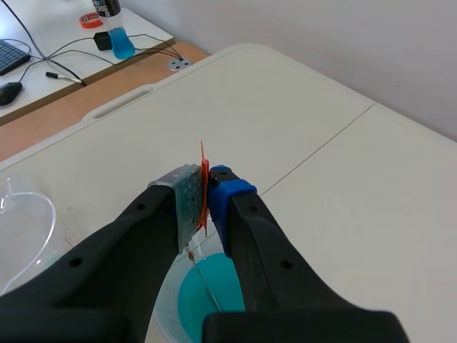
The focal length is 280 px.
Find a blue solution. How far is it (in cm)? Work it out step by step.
Pixel: (123, 46)
Endpoints: (113, 47), (129, 39)
Span in pixels = √((129 − 113)² + (47 − 39)²) = 18 px
Physical span ≈ 5.7 cm
Distance from the camera = focal length × physical span ÷ span in pixels = 280 × 5.7 ÷ 18 = 88.7 cm
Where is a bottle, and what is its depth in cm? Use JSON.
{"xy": [113, 11], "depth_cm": 79.2}
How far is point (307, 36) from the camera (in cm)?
58.9
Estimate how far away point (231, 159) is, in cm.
35.4
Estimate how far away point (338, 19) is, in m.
0.516
